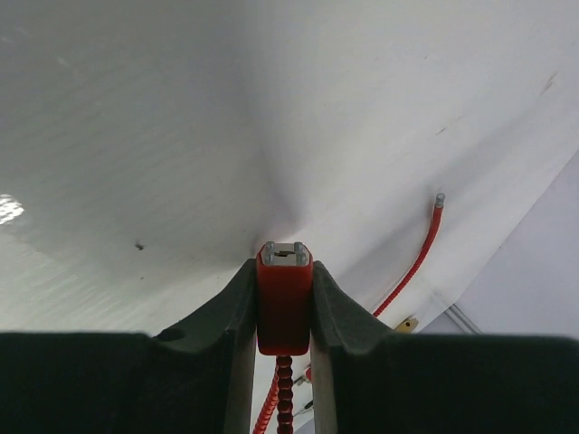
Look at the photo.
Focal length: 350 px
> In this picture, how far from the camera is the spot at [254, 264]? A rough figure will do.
5 inches
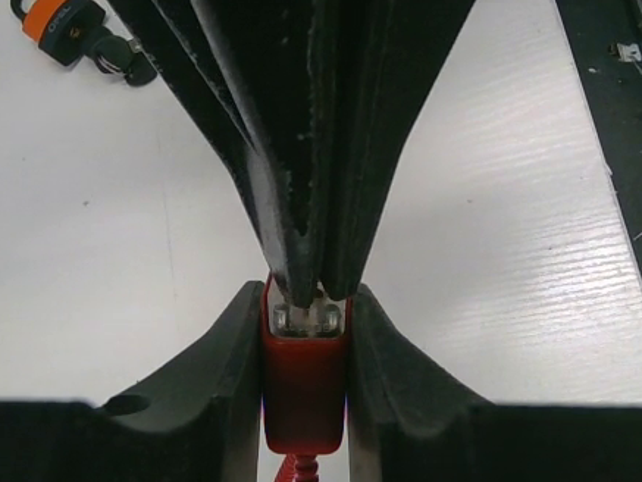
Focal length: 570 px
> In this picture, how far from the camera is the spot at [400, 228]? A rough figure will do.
12 inches
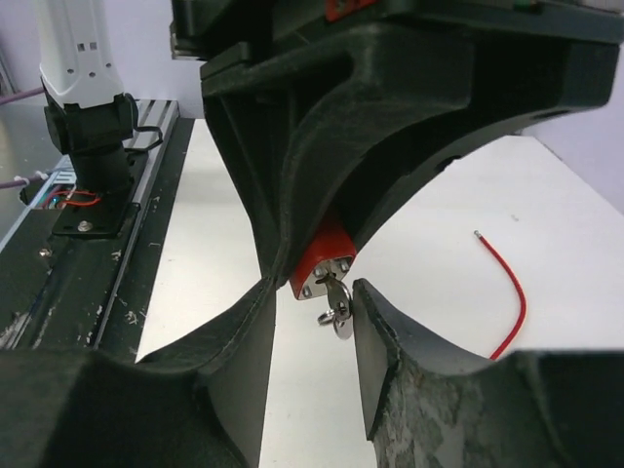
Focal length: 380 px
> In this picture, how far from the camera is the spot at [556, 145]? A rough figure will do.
29 inches
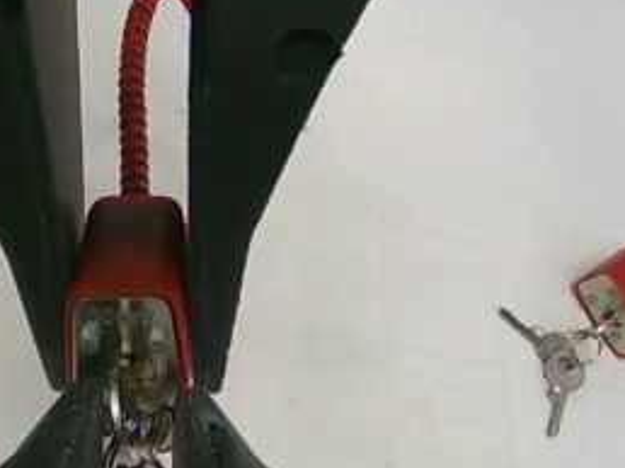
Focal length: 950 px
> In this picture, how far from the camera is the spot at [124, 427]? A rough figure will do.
6 inches
